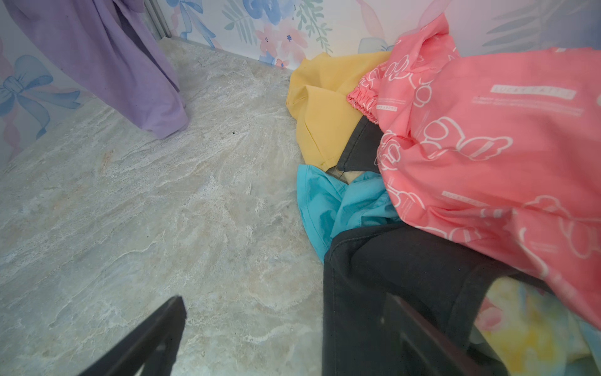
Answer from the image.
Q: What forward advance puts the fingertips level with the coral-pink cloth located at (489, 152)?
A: 4.2 inches.
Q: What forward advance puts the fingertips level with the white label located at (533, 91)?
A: 3.8 inches.
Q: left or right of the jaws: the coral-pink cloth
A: Right.
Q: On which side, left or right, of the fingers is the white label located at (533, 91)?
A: Right.
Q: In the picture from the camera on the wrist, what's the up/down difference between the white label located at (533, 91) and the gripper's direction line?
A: Up 3.0 inches.
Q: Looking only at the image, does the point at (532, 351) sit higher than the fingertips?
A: No.
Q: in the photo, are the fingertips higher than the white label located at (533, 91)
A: No.
